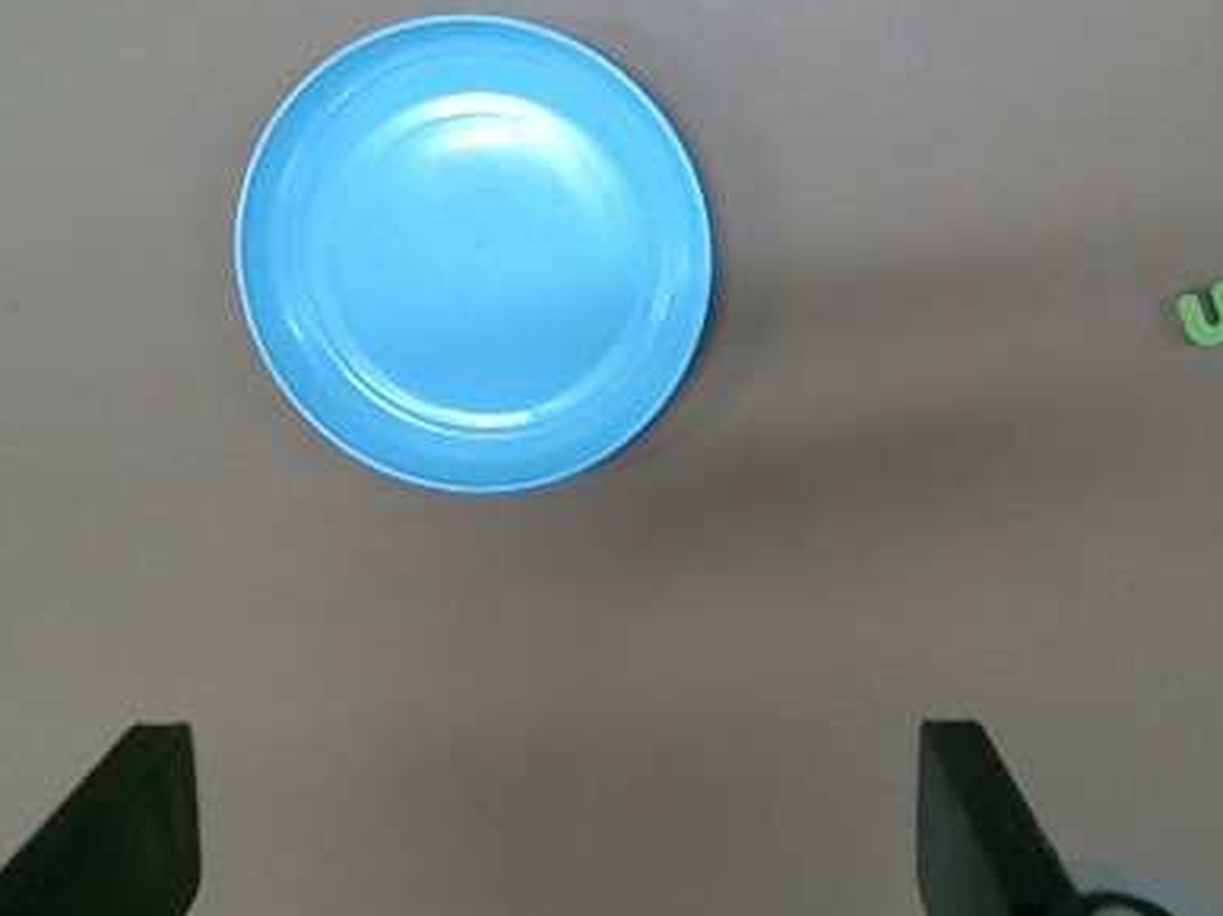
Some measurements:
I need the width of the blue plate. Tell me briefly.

Maybe 202mm.

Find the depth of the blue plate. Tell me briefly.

Roughly 524mm from the viewpoint.

